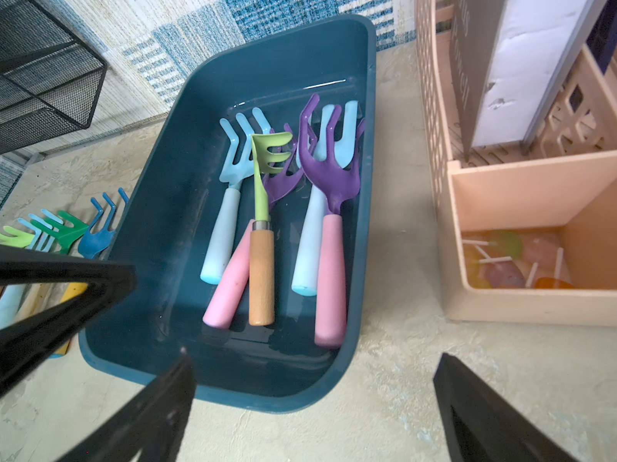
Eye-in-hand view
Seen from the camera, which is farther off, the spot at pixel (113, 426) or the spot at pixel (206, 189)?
the spot at pixel (206, 189)
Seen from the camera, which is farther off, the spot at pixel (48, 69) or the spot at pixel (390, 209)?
the spot at pixel (48, 69)
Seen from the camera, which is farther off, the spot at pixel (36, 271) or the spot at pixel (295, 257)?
the spot at pixel (295, 257)
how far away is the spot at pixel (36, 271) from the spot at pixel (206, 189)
9.3 in
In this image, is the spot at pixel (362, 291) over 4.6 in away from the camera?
yes
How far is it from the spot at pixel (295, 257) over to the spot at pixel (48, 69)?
21.2 in
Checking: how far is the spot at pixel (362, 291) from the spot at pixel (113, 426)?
4.8 in
